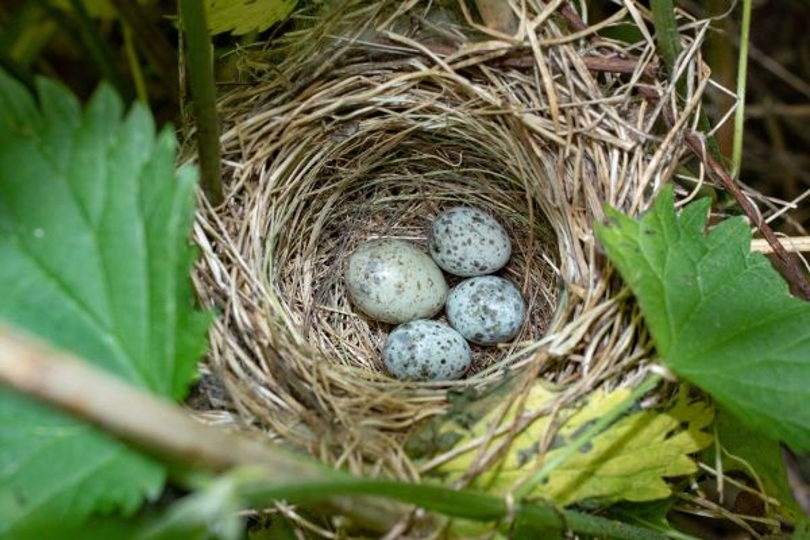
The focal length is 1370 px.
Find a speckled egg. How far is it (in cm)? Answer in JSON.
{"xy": [394, 281], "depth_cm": 30.5}
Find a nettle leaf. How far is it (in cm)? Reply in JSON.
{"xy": [604, 456], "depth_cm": 24.2}
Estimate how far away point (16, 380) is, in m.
0.169
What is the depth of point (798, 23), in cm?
37.3
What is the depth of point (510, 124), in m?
0.275
